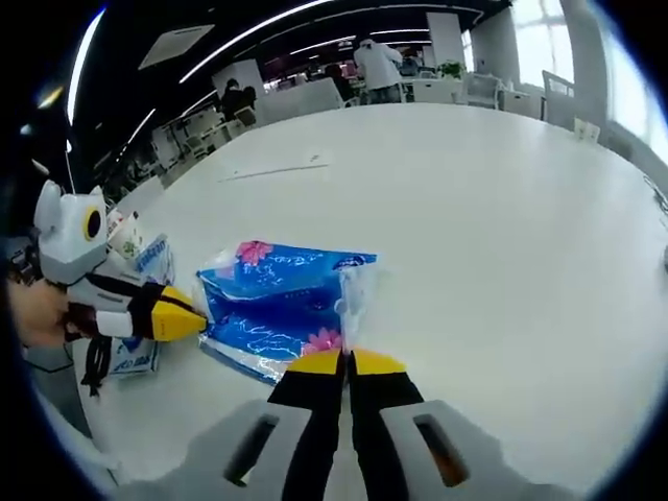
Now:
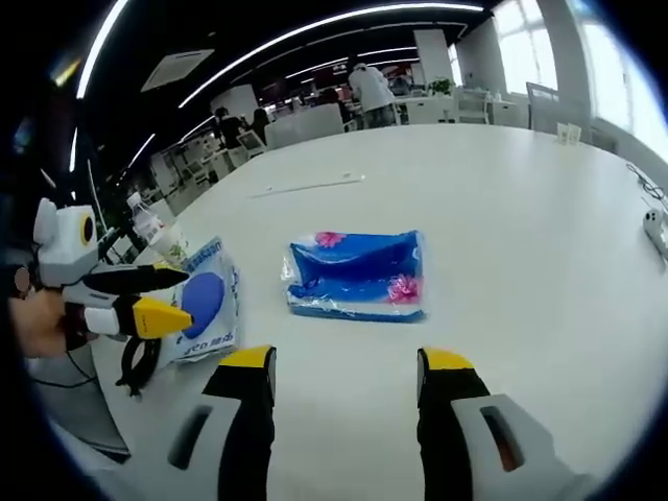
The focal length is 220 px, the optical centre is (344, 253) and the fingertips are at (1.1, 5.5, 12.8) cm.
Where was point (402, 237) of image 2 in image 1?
[324, 276]
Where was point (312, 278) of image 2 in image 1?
[225, 313]
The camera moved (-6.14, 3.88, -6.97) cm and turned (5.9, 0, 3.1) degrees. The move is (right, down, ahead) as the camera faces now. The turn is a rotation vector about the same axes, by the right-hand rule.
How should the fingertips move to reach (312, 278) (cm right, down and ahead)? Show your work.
Same point in image 1: (225, 313)
Lens distortion: too large to triangulate
Depth ~ 22.1 cm
Right of the camera = (x - centre x) * depth / focal length = (312 - 344) * 22.1 / 220 = -3.2 cm
Down from the camera = (y - centre y) * depth / focal length = (278 - 253) * 22.1 / 220 = 2.5 cm
From the fingertips = (right, down, depth) - fingertips = (-3.2, 2.5, 22.1) - (1.1, 5.5, 12.8) = (-4.3, -3.0, 9.3) cm
Between the fingers? no
